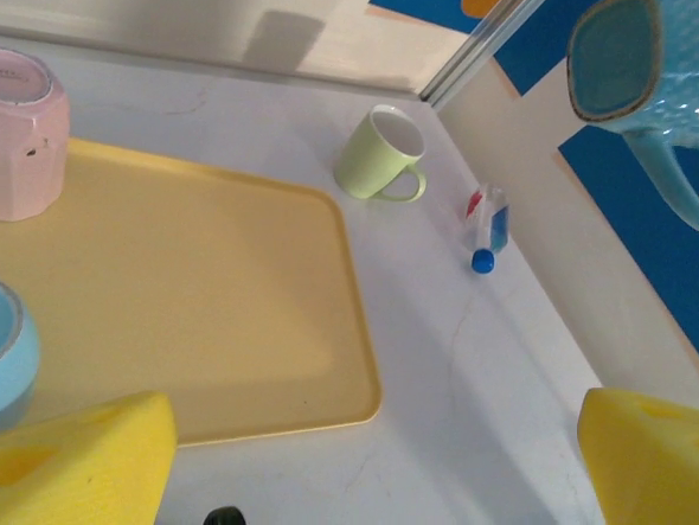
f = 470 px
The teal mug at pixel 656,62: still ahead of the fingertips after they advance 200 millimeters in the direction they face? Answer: no
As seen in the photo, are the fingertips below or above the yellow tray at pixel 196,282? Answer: below
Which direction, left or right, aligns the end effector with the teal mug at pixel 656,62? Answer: right
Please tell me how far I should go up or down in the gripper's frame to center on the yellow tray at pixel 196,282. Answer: down by 143 millimeters
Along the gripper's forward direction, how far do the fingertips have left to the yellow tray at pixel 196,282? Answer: 289 millimeters
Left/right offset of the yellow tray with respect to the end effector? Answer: left by 159 millimeters
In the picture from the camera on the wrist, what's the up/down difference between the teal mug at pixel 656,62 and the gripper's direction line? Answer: up by 58 millimeters
